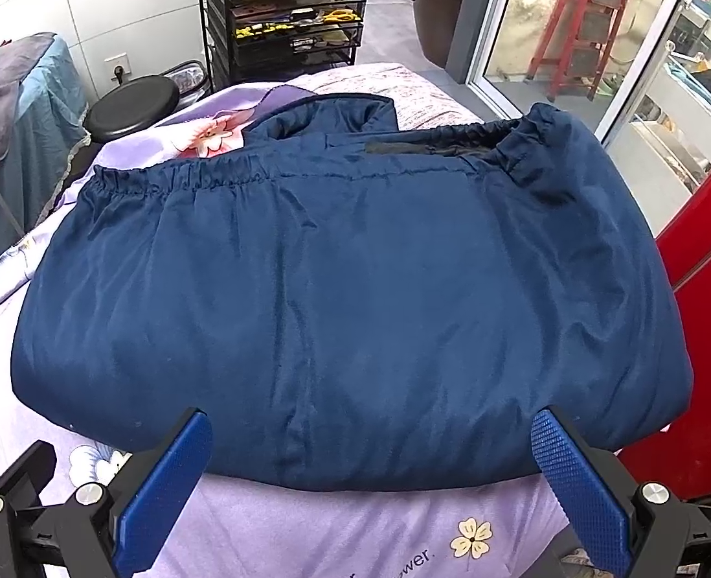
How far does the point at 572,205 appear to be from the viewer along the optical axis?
0.822 feet

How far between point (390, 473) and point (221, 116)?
1.621ft

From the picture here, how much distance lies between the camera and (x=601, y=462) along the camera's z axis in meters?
0.08

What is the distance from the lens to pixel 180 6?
1.12 m

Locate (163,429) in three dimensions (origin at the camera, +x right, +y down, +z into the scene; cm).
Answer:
(-12.9, 9.3, 23.3)

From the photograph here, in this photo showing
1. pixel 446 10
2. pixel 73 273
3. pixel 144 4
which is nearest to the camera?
pixel 73 273

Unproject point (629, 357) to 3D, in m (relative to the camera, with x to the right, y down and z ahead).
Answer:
(0.176, 0.043, 0.210)

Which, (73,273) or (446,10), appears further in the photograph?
(446,10)

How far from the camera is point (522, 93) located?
6.136ft

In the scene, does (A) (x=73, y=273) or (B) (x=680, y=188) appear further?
(B) (x=680, y=188)

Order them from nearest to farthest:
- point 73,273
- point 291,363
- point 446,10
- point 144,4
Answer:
1. point 291,363
2. point 73,273
3. point 144,4
4. point 446,10

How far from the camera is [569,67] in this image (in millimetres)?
1843

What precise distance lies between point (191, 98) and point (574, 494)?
4.935ft

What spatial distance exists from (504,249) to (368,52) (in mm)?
2463

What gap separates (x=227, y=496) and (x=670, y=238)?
0.87 metres

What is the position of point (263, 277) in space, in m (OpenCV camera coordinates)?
(-0.061, -0.008, 0.260)

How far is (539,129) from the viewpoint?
27.2 cm

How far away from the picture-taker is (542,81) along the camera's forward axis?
1974mm

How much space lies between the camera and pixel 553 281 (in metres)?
0.25

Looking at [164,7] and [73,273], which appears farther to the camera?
[164,7]

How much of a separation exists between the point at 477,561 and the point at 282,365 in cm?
25.2

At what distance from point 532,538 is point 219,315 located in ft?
1.10

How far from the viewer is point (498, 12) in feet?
4.98
